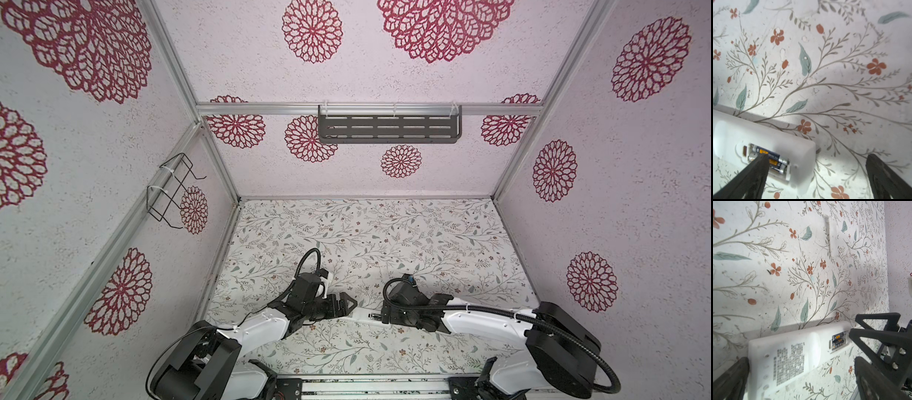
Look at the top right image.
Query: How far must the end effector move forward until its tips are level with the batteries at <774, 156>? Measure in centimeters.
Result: 1.0 cm
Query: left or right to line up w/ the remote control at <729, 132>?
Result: left
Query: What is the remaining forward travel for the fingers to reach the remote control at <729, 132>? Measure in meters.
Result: 0.032 m
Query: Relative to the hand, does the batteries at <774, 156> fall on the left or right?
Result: left
